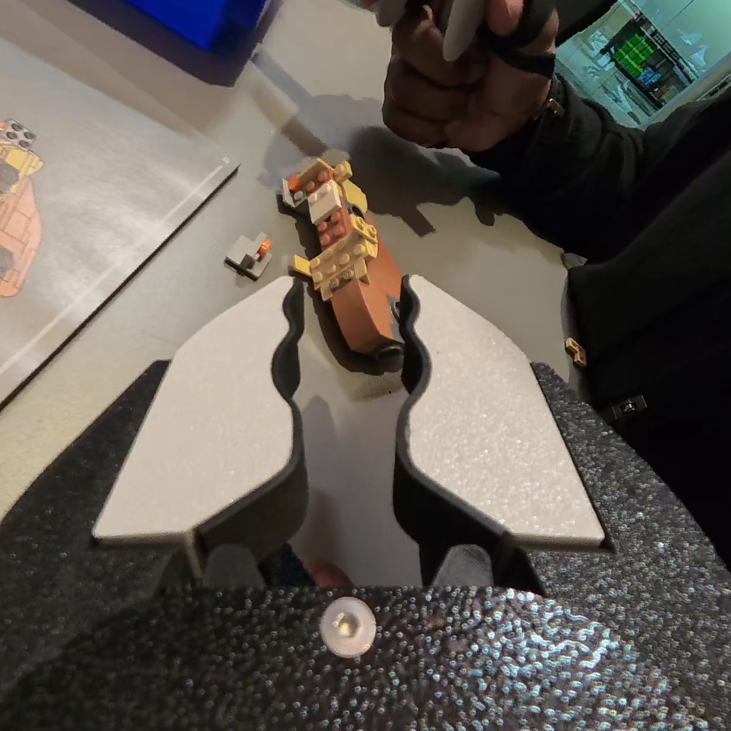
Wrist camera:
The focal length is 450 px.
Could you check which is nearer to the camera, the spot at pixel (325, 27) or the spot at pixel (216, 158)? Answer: The spot at pixel (216, 158).
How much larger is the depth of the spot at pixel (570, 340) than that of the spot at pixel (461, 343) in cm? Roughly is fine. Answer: 22 centimetres.
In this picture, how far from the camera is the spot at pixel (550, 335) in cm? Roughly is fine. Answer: 32 centimetres.
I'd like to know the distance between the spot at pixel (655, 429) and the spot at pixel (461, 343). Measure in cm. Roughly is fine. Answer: 22 centimetres.
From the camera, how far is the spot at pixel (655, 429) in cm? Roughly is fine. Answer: 27 centimetres.
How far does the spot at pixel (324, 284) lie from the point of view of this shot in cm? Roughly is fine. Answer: 20 centimetres.
